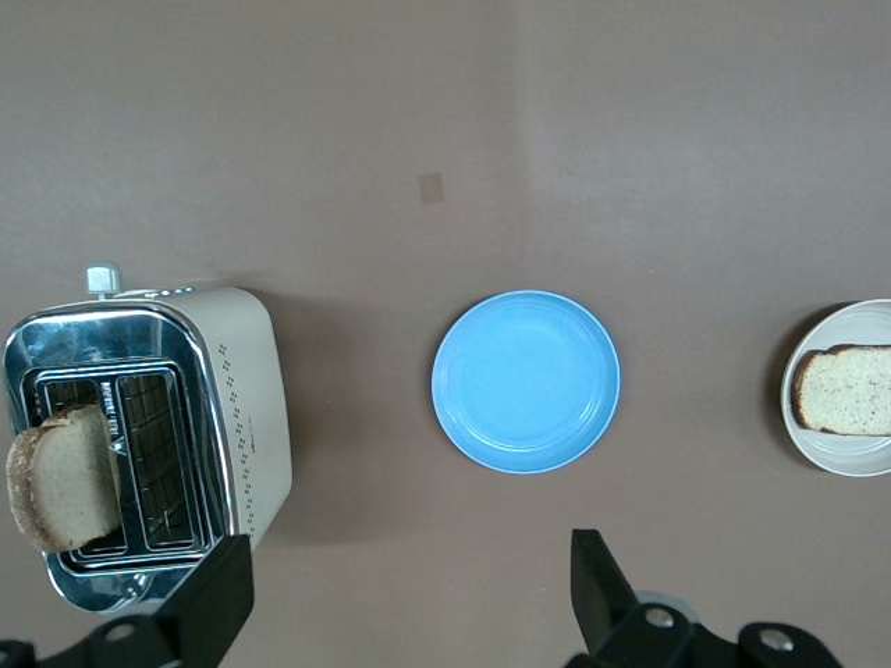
If x were measured rightward from the left edge, which of the toaster and the image centre would have the higher x, the centre or the object? -> the centre
To close the sideways distance to the toaster, should the arm shift right or left as seen by the wrist camera? -> left
